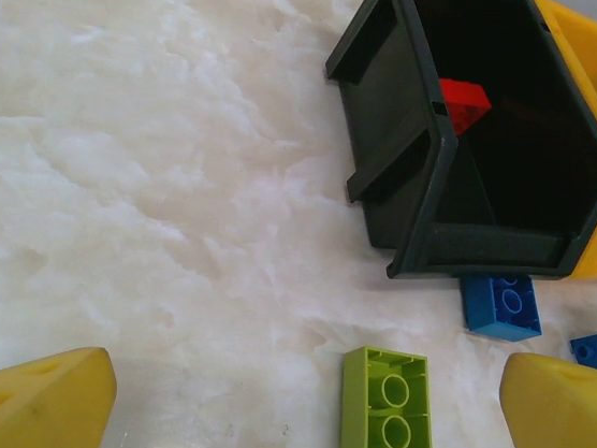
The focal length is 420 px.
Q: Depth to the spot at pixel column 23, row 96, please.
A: about 0.192 m
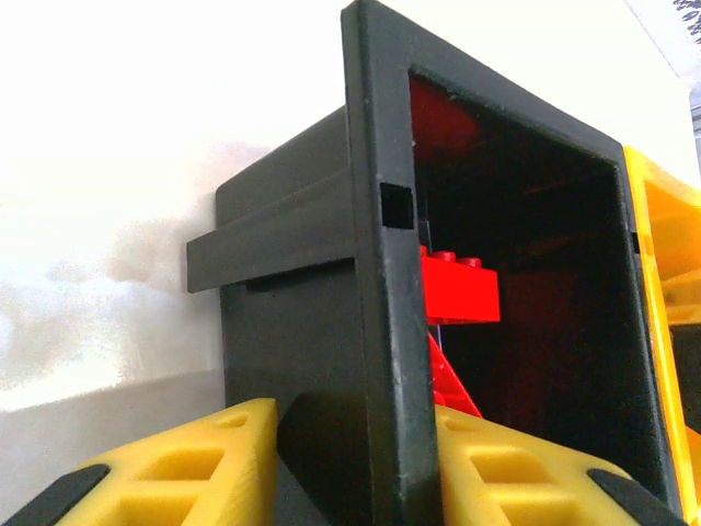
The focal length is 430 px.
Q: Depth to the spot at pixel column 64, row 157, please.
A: about 0.107 m
